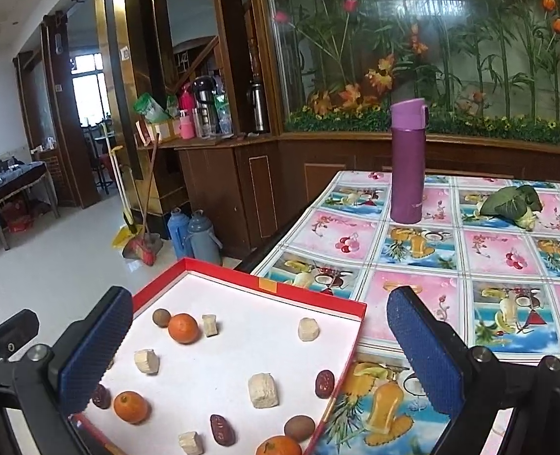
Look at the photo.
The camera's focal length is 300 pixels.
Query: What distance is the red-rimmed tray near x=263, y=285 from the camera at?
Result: 37.5 centimetres
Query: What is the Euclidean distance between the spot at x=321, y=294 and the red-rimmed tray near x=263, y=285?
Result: 7.7 centimetres
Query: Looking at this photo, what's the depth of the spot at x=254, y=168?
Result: 160.7 centimetres
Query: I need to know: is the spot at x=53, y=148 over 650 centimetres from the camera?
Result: no
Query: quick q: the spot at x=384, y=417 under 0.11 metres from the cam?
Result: no
